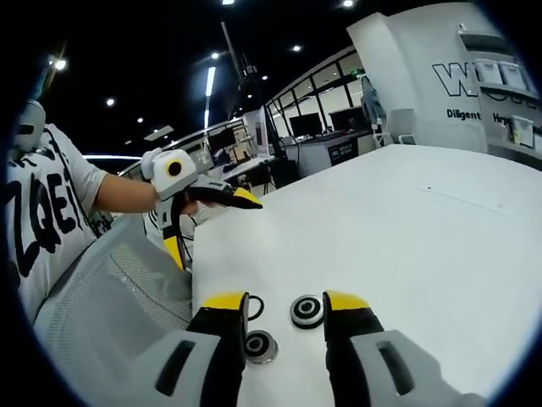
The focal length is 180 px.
How far back from the lens is point column 382, row 140 (inches)? Roughly 76.0 inches
How much distance separates the camera from point column 334, row 235 (inches)? Roughly 12.9 inches
Please tell me the depth of point column 227, row 248 as seen from the camera. Report lengths in inches. Roughly 15.9 inches
Assess if point column 368, row 166 is at a larger distance from the camera than point column 257, row 285. Yes
I want to know how far point column 318, row 100 is from the camera. Report lengths in inches. Roughly 141.4 inches
Let me know the depth of point column 288, row 274. Report lengths in inches. Roughly 10.7 inches
How far off is point column 382, row 140 from point column 288, row 274 (inches)? Roughly 92.0 inches
